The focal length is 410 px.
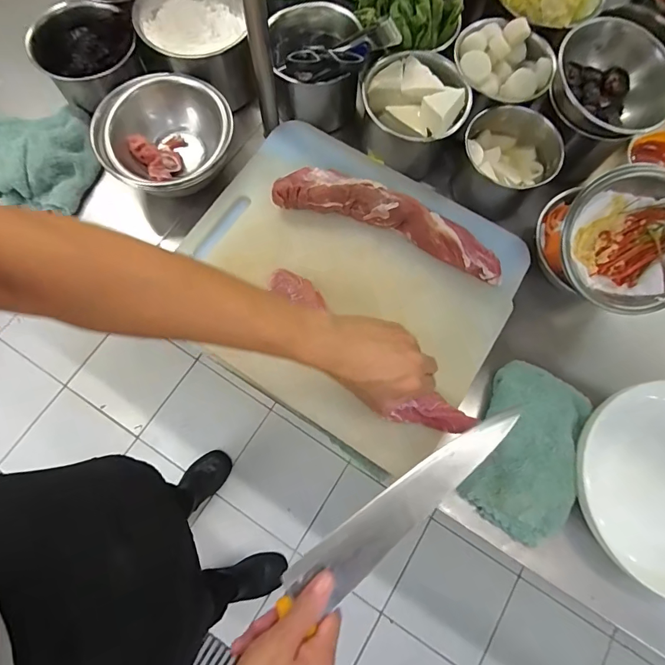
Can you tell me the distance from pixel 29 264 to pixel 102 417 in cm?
127.2

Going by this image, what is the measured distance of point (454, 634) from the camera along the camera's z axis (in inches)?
47.25

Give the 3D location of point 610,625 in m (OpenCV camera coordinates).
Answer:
(0.848, 0.892, 1.238)

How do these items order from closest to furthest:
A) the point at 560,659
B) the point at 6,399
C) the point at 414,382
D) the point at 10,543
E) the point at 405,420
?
the point at 414,382, the point at 405,420, the point at 10,543, the point at 560,659, the point at 6,399

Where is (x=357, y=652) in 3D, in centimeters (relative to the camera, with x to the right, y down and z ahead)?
(7.3, 92.6, 117.6)

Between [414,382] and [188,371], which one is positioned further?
[188,371]

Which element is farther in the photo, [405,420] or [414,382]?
[405,420]

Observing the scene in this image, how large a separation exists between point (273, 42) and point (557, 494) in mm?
684

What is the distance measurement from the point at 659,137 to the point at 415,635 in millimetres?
1336

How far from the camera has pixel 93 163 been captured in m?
0.57

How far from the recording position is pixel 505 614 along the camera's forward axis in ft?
3.95

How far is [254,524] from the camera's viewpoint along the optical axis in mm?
1245

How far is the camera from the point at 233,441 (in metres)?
1.32

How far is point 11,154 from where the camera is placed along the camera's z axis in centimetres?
54.7

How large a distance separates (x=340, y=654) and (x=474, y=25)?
1.49 meters

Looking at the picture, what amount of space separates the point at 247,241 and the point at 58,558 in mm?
481

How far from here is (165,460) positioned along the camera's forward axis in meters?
1.30

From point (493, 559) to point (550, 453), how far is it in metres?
0.98

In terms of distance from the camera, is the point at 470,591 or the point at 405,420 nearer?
the point at 405,420

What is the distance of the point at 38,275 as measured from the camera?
0.845 feet

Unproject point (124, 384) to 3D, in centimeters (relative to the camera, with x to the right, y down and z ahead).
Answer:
(-70.4, 17.7, 137.5)

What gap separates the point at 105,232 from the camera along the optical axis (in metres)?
0.28

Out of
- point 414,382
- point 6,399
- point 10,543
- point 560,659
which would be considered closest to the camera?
point 414,382
